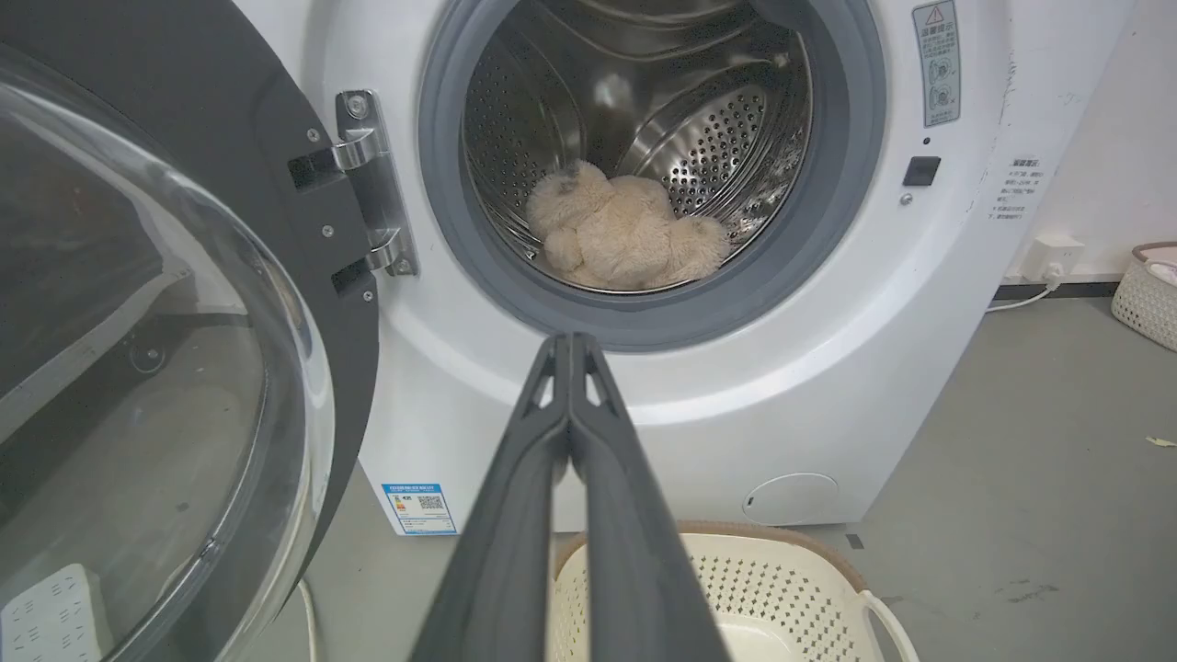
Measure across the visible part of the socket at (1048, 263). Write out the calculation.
Physical size ~ 11.0 cm
Edge pixels: (1040, 281), (1063, 234)
Apparent size = sqrt((1063 - 1040)**2 + (281 - 234)**2) = 52 px
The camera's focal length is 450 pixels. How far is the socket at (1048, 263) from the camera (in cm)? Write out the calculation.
Distance from the camera = focal length * physical size / apparent size = 450 * 11.0 / 52 = 95.2 cm
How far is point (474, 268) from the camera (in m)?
0.379
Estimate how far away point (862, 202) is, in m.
0.353
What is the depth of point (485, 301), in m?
0.404
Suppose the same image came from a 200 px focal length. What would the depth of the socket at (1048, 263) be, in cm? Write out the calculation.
Distance from the camera = focal length * physical size / apparent size = 200 * 11.0 / 52 = 42.3 cm
